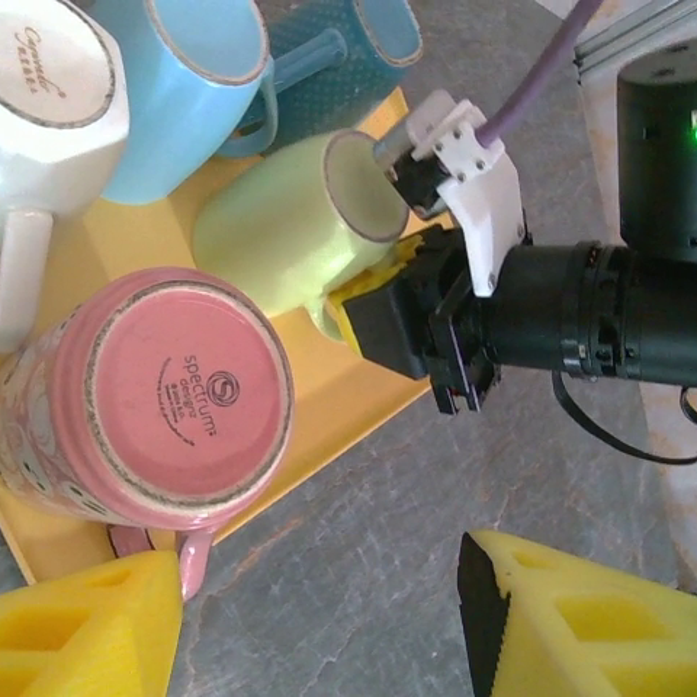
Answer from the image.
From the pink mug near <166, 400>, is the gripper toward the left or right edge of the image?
right

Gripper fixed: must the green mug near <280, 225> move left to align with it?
nope

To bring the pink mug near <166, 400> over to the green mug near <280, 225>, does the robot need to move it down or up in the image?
up

